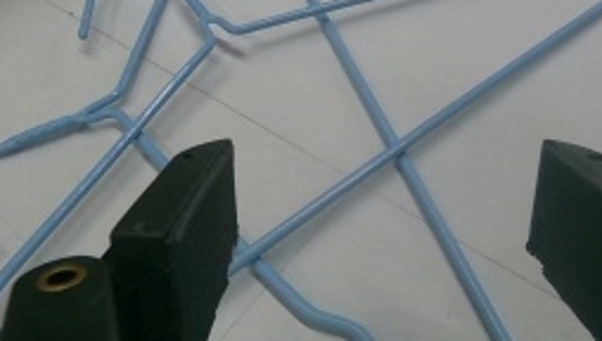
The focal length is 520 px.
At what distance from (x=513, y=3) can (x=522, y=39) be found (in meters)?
0.024

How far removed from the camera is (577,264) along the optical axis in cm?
8.3

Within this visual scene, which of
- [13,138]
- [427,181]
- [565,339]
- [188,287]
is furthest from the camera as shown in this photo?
[13,138]

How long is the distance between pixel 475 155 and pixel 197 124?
114 millimetres

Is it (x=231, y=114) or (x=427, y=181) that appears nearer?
(x=427, y=181)

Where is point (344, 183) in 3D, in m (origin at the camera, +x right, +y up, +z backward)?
(0.016, -0.005, -0.186)

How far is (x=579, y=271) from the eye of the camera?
0.083m

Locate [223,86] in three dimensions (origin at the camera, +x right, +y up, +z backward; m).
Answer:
(-0.034, 0.038, -0.231)

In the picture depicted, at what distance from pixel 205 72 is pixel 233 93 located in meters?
0.022

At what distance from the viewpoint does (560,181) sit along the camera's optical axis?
87mm

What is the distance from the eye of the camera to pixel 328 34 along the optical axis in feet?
0.773

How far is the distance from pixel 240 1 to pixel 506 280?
0.190m

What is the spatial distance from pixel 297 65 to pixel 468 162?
90mm

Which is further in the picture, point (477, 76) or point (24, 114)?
point (24, 114)

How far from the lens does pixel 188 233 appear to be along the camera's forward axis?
75mm

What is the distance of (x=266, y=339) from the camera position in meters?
0.162

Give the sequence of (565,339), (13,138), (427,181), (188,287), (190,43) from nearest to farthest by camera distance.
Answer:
(188,287), (565,339), (427,181), (13,138), (190,43)

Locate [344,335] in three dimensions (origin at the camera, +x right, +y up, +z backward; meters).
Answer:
(0.014, -0.050, -0.156)

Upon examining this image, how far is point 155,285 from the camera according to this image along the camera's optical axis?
0.072m

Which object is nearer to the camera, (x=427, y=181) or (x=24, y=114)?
(x=427, y=181)

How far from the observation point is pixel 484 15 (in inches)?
8.83

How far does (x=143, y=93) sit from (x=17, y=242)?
3.15 inches

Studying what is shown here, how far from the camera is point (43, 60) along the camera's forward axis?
26.9 cm
